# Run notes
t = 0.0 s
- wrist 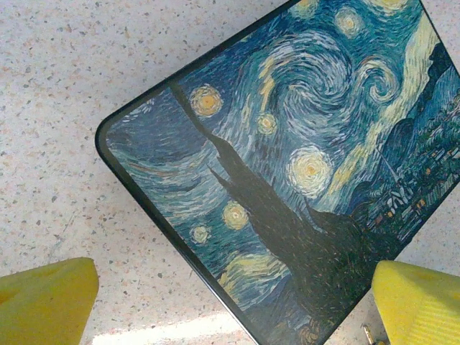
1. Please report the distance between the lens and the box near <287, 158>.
I'd say 16.4 centimetres.
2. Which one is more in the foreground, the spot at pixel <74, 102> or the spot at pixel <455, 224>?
The spot at pixel <74, 102>, by the look of it.
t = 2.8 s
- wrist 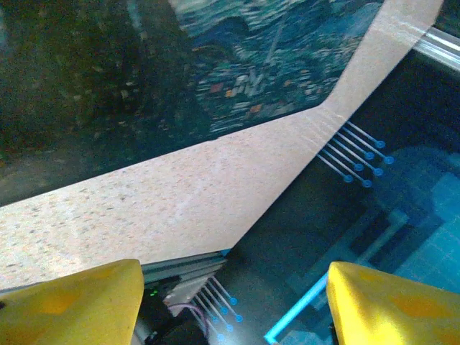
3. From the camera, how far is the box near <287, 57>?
Estimated at 14.1 centimetres.
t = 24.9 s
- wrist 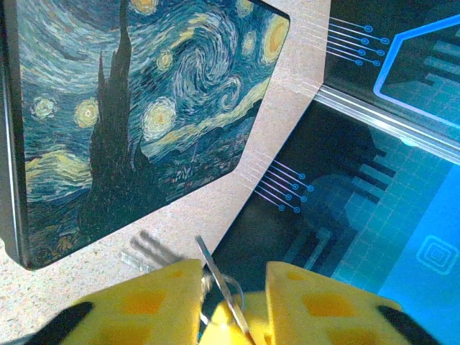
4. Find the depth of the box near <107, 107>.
Its depth is about 14.8 centimetres.
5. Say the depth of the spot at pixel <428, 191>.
73.2 centimetres.
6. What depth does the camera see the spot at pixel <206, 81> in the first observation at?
It's 15.0 centimetres away.
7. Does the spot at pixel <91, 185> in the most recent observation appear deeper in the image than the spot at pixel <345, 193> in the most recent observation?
no
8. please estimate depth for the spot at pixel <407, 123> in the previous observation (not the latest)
That's 65.0 centimetres.
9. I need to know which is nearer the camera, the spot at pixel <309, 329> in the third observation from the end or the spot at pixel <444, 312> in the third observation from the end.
The spot at pixel <444, 312> in the third observation from the end, I think.
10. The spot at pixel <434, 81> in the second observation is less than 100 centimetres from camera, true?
yes
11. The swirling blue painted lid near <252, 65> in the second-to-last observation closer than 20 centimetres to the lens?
yes
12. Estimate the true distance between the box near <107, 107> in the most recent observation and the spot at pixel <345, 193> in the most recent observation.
It comes to 75.1 centimetres.
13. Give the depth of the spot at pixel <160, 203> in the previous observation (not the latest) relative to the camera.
32.4 centimetres, roughly.
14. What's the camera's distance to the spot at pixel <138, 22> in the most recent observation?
The spot at pixel <138, 22> in the most recent observation sits about 13.6 centimetres away.
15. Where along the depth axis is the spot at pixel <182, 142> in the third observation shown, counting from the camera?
Approximately 22.2 centimetres.
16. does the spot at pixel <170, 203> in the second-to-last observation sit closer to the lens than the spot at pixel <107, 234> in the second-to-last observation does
no
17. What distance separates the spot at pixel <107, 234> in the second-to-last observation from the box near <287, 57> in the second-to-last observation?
It comes to 24.7 centimetres.
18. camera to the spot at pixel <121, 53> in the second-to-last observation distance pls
Depth: 8.0 centimetres.
